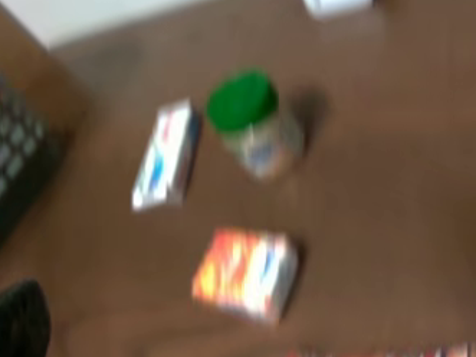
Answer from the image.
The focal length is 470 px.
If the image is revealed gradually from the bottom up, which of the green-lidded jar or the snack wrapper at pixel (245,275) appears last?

the green-lidded jar

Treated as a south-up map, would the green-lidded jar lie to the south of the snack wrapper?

yes

